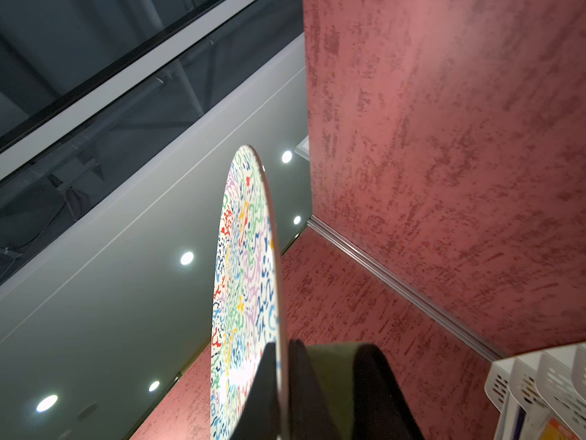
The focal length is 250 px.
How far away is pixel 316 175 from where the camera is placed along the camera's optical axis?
0.75 meters

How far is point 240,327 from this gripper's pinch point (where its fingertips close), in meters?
0.08

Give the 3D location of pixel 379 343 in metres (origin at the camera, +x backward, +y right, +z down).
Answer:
(-0.805, 0.272, 0.364)

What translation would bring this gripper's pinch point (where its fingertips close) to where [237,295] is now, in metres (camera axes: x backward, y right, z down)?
(-0.087, -0.038, 0.003)

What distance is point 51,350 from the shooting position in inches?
63.94

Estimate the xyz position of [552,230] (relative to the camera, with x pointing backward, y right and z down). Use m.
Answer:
(-0.396, 0.396, 0.015)

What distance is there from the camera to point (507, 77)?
30.0 cm

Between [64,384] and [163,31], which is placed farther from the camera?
[64,384]

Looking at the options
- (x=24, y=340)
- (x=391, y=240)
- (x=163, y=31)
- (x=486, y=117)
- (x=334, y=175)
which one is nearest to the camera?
(x=486, y=117)

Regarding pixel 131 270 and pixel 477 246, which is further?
pixel 131 270

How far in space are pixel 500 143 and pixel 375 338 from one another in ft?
2.11

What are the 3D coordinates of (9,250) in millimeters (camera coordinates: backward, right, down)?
(-1399, -1706, 170)

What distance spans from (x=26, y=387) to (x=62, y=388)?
299 mm

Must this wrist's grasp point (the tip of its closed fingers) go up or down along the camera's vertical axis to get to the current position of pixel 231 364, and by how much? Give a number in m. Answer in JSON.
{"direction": "down", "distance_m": 0.054}

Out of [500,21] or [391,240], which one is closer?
[500,21]

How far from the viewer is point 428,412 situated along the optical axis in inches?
28.33

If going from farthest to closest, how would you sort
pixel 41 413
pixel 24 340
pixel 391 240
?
1. pixel 41 413
2. pixel 24 340
3. pixel 391 240

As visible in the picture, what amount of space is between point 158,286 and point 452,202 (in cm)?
229.8

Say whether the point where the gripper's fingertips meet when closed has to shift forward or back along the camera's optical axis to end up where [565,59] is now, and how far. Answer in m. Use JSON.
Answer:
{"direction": "forward", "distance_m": 0.165}

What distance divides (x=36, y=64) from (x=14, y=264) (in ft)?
3.77

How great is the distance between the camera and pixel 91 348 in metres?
1.89

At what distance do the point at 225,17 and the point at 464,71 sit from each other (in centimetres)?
155.7

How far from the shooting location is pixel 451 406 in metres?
0.72

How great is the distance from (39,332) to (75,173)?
0.97 m

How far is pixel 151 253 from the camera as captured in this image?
188.9cm

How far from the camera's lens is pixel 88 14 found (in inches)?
58.70

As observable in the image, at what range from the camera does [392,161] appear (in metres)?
0.51
